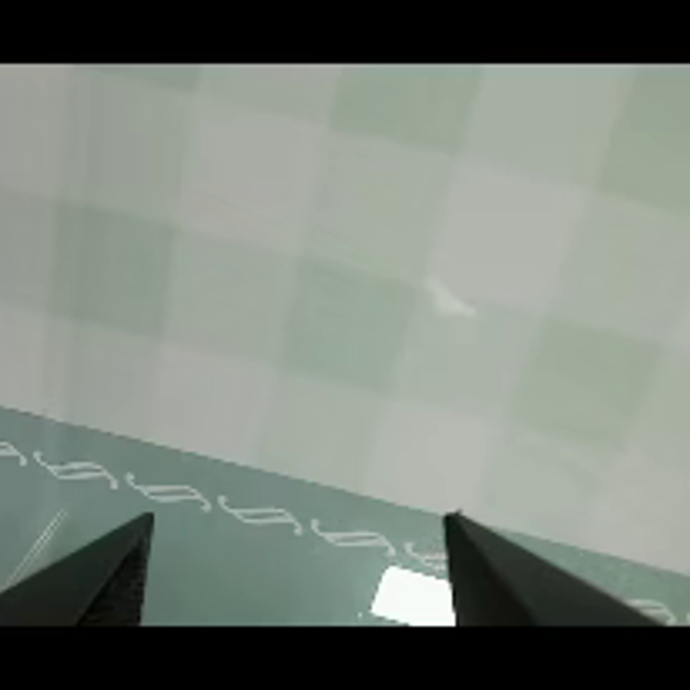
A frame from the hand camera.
Input: the depth at the spot at pixel [249, 249]? (Unit: cm) Leave out the unit.
Output: 26.0
Input: the depth at the spot at pixel [396, 577]? (Unit: cm) Leave out the unit.
Output: 30.4
Input: the depth at the spot at pixel [453, 102]? (Unit: cm) Leave out the unit.
Output: 24.1
Input: the depth at the spot at pixel [500, 102]? (Unit: cm) Leave out the unit.
Output: 24.1
Input: the depth at the spot at pixel [108, 313]? (Unit: cm) Leave out the unit.
Output: 27.0
Input: the depth at the spot at pixel [601, 497]? (Unit: cm) Leave out the unit.
Output: 28.7
Input: What's the range from the camera to the spot at pixel [494, 457]? (Unit: cm) Leave out the unit.
Output: 28.4
